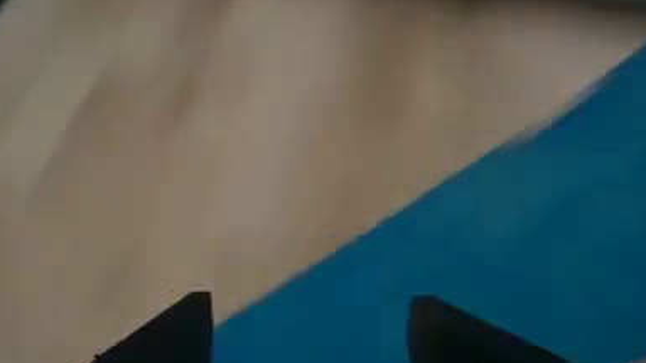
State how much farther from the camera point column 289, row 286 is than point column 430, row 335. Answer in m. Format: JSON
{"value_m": 0.246}
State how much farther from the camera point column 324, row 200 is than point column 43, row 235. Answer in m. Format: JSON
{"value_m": 0.062}
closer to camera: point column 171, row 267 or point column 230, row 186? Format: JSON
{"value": "point column 171, row 267"}
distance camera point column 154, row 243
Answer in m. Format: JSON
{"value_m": 0.347}
